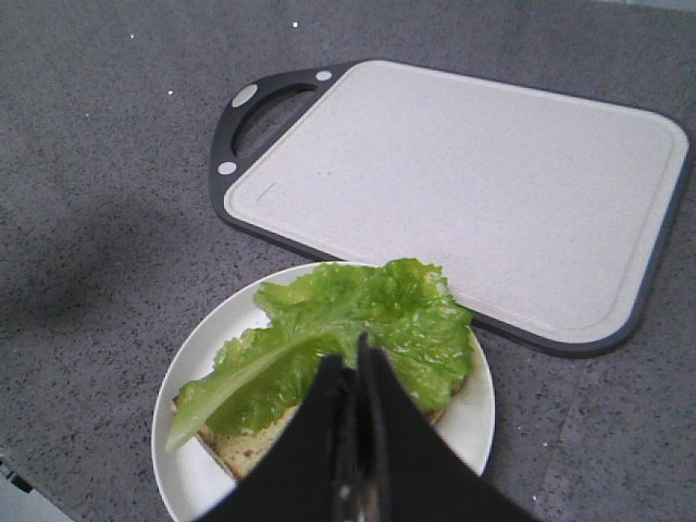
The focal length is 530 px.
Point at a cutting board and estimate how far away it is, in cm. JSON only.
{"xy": [539, 195], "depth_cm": 38.8}
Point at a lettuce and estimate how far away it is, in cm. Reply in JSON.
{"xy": [399, 301], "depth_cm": 30.4}
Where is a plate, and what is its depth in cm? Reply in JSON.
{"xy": [191, 483], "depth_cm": 28.3}
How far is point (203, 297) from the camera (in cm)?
37.4
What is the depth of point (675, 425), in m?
0.277
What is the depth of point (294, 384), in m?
0.281
